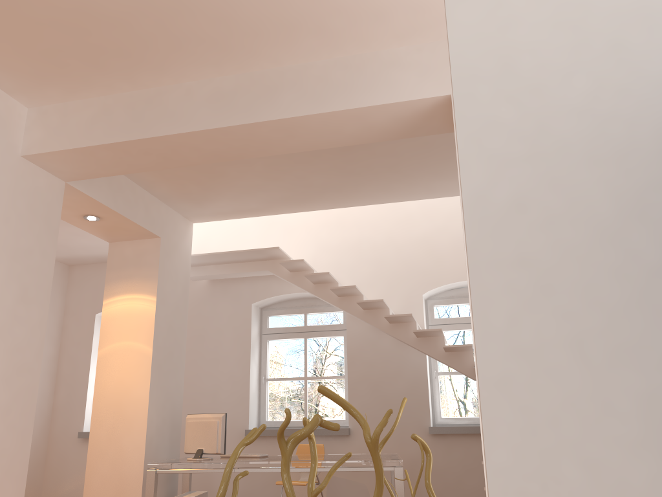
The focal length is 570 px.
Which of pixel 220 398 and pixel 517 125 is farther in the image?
pixel 220 398

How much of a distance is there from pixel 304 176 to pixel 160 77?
1.96 m

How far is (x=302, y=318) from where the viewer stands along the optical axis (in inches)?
383

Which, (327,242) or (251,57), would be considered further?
(327,242)

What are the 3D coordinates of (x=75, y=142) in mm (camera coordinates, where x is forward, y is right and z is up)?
(4179, -1864, 775)

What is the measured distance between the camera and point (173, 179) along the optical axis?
5.68 m

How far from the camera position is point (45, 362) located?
26.2 ft

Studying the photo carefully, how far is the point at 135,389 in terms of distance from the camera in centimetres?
572

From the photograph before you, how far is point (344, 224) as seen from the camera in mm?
7764

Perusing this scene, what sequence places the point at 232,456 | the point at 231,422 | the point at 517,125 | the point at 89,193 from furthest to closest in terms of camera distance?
the point at 231,422 → the point at 89,193 → the point at 232,456 → the point at 517,125

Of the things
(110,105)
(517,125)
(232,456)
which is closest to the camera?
(517,125)

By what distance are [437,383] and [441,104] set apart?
4444mm

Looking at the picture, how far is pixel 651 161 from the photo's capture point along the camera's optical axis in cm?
75

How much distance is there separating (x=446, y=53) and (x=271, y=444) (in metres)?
5.31

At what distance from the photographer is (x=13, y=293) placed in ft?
13.4

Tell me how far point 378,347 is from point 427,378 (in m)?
0.71

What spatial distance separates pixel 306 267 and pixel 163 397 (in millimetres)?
2147

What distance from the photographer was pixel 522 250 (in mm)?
758

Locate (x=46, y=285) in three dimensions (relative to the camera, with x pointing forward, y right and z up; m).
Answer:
(4.42, -2.19, -0.28)

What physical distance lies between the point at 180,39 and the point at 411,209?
4.52 m

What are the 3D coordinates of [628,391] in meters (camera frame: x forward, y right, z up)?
(0.68, 0.35, -0.17)

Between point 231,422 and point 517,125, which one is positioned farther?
point 231,422

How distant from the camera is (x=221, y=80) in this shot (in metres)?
4.02
